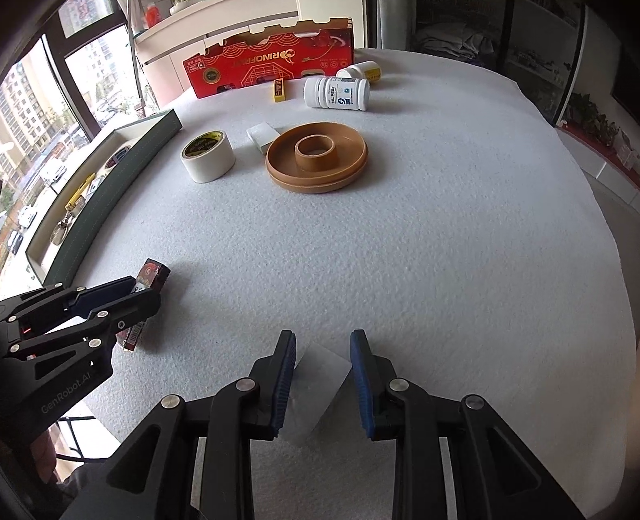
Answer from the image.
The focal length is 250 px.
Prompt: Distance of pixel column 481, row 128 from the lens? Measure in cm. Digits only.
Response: 22.2

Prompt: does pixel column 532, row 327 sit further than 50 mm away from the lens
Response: Yes.

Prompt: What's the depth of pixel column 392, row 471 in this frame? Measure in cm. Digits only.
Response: 8.7

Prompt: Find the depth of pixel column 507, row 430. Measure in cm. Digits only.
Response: 4.5

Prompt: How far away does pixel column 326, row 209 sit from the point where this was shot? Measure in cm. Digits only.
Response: 17.3

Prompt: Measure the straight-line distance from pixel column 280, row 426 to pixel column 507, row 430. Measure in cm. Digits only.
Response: 7.3

